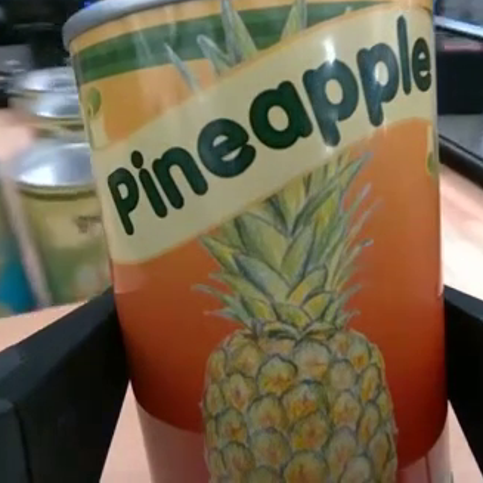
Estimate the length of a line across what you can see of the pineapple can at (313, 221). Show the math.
True span: about 5.8 cm
Edge pixels: (105, 228), (439, 218)
Span in pixels = sqrt((439 - 105)^2 + (228 - 218)^2) = 334 px
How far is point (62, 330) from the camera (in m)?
0.080
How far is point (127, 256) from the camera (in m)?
0.081
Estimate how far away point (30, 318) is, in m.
0.234
